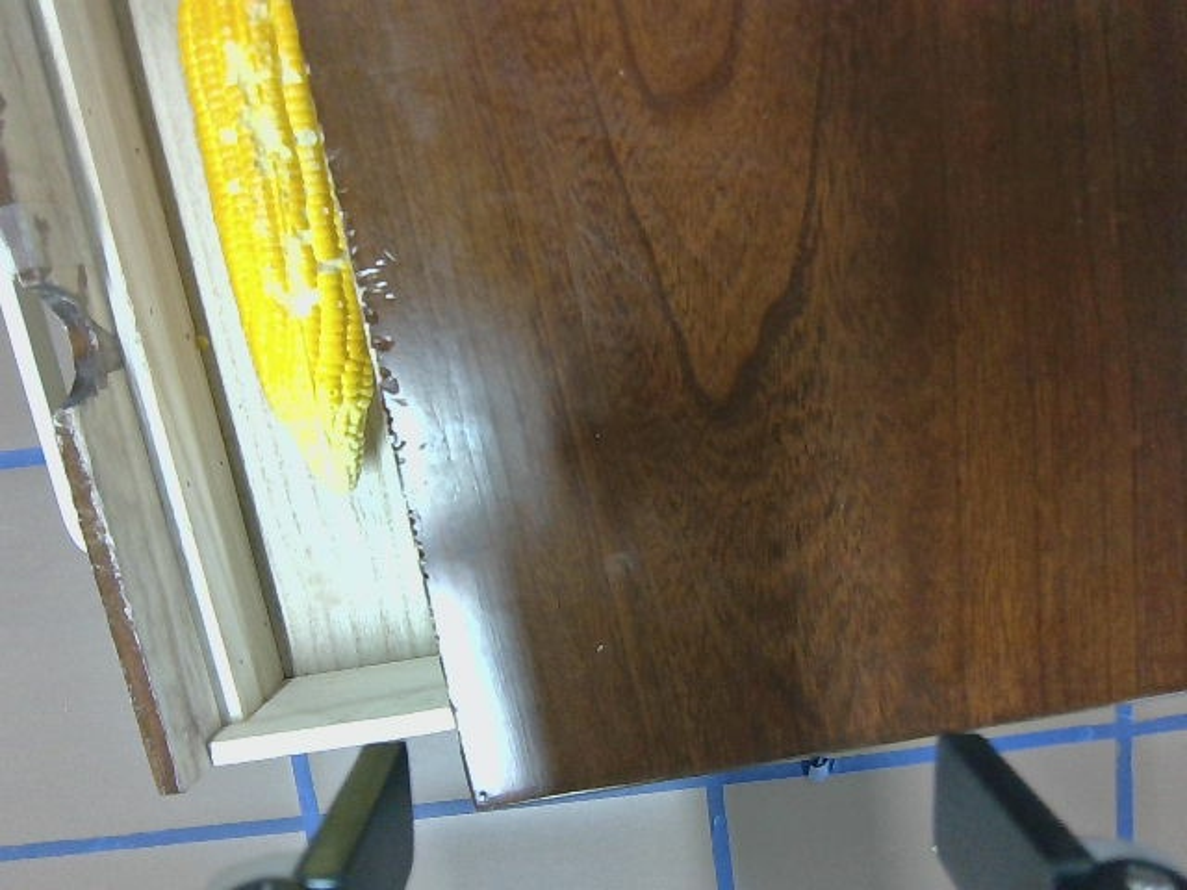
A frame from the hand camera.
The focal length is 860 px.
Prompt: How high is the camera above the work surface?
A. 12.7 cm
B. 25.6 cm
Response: B

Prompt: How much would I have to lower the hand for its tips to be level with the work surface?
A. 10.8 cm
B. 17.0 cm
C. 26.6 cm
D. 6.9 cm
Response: A

